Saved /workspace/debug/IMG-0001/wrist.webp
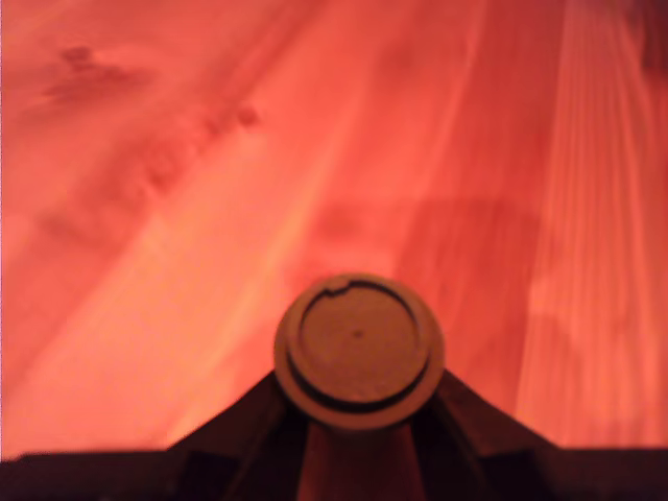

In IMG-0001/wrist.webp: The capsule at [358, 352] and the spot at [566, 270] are 4.2 inches apart.
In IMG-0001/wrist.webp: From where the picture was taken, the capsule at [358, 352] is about 3.6 inches away.
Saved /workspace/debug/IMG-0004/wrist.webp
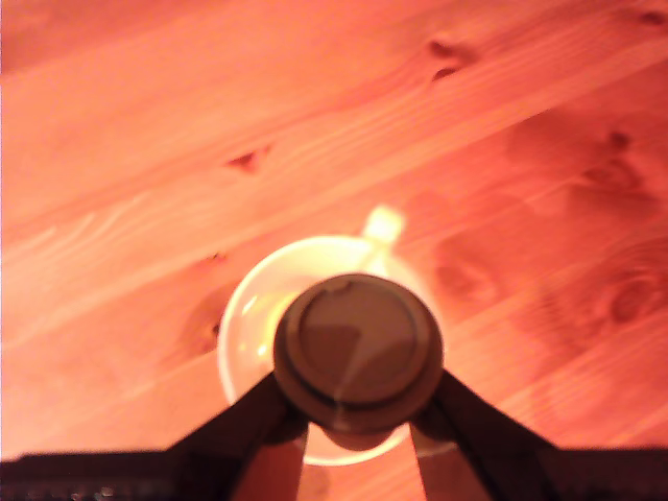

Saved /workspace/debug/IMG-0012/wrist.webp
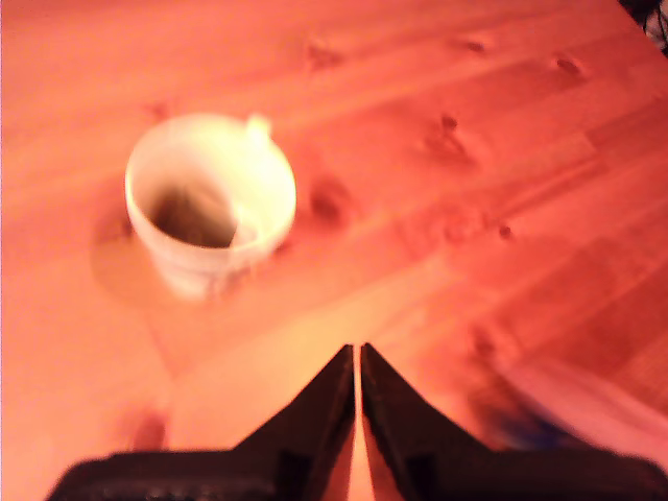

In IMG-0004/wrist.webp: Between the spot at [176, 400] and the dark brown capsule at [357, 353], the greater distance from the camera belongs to the spot at [176, 400].
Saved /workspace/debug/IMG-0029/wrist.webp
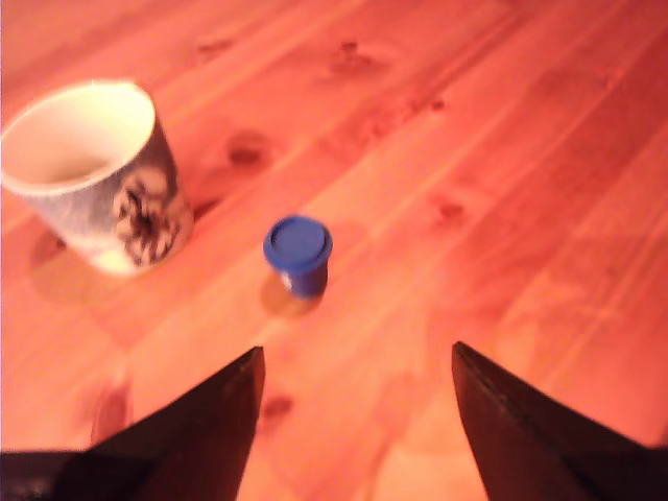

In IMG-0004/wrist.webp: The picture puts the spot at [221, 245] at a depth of 10.1 inches.
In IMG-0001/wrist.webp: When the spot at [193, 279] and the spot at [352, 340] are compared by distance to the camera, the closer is the spot at [352, 340].
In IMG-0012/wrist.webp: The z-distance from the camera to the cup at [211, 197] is 11.8 inches.
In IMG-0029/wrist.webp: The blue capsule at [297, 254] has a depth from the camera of 9.4 inches.
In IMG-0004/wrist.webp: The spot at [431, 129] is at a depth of 11.4 inches.
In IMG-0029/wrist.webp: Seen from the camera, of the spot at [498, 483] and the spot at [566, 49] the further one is the spot at [566, 49].
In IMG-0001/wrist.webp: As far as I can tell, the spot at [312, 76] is 9.4 inches from the camera.
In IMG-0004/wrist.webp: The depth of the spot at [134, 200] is 10.0 inches.
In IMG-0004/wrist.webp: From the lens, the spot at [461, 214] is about 11.0 inches away.
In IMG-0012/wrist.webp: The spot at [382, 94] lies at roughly 15.9 inches from the camera.
